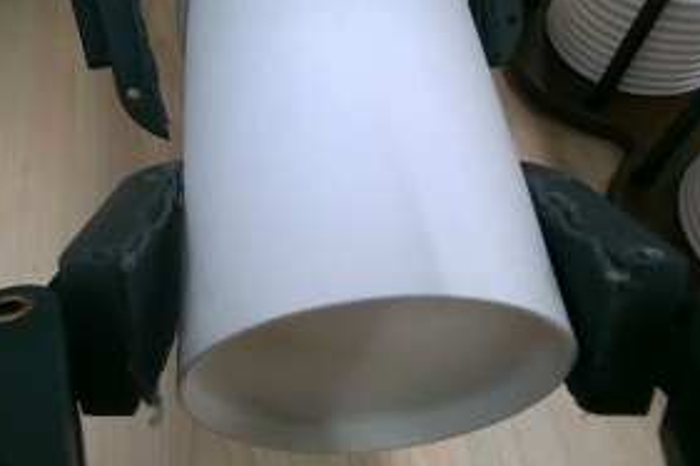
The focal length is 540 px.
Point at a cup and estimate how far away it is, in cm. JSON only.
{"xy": [335, 98], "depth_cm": 7.2}
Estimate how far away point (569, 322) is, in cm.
7.3
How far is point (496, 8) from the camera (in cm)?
13.5
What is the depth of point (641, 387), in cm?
6.8
